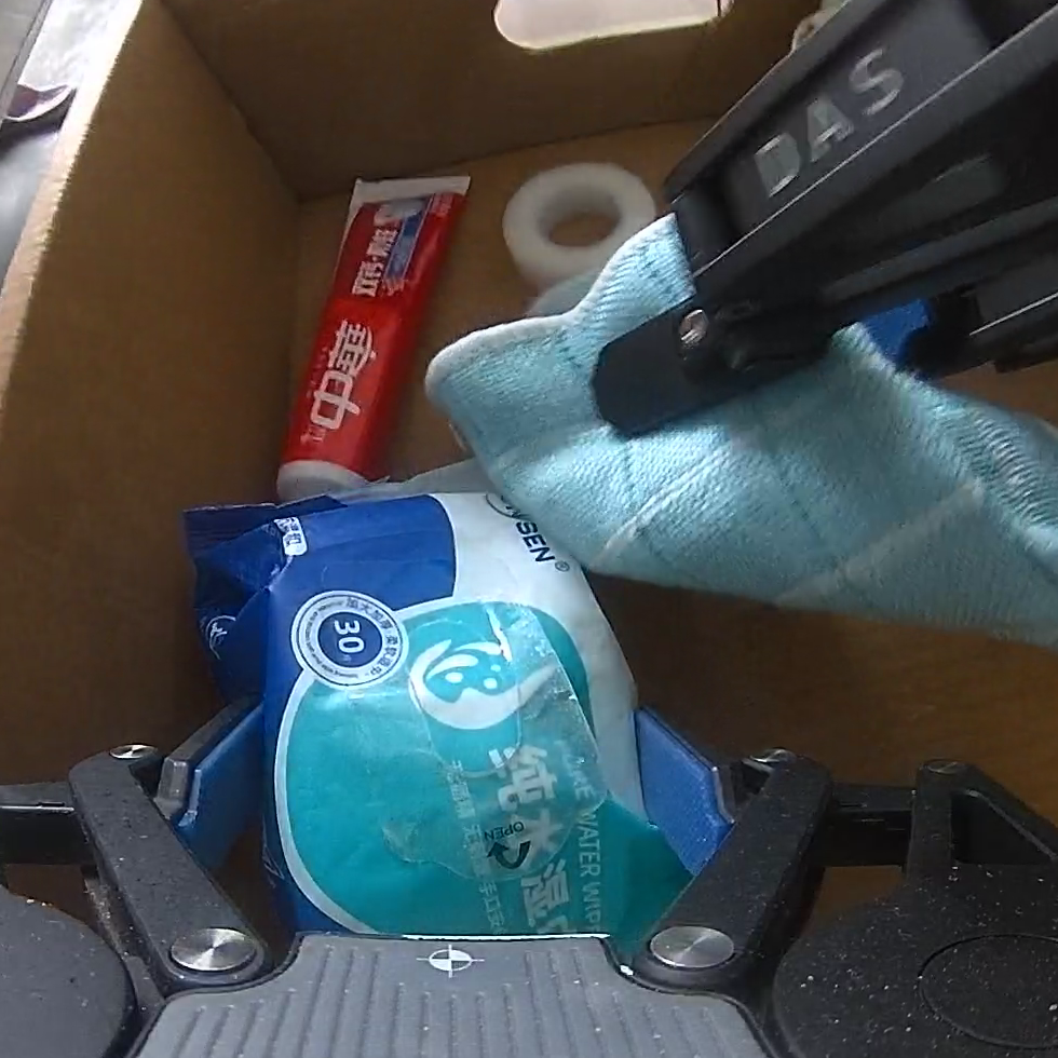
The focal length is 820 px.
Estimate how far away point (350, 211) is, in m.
0.271
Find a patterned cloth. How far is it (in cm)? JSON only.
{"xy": [856, 488], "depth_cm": 12.7}
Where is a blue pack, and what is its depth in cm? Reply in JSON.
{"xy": [436, 668], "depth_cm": 12.6}
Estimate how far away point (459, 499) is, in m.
0.153
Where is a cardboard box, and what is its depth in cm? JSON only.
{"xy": [340, 49], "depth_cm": 22.8}
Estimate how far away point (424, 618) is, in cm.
13.2
